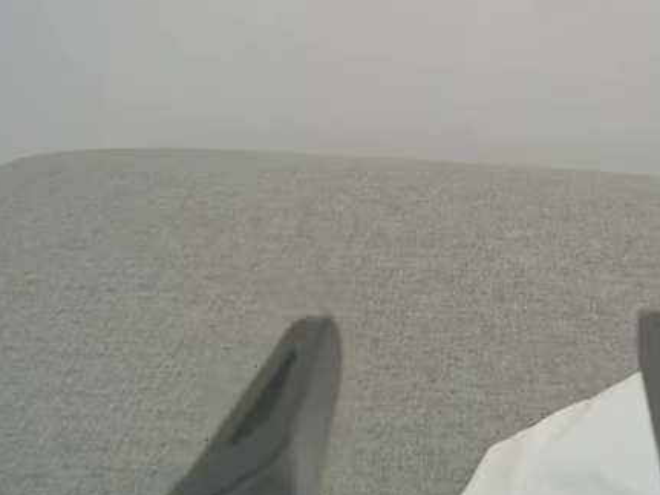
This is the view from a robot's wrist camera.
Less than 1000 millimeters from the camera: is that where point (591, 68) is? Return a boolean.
True
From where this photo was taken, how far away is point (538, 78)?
561 millimeters.
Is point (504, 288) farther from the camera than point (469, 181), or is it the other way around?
Point (469, 181).
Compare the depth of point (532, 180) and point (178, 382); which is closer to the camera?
Point (178, 382).
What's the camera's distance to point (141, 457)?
259 millimeters.
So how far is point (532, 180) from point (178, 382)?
205 millimeters.
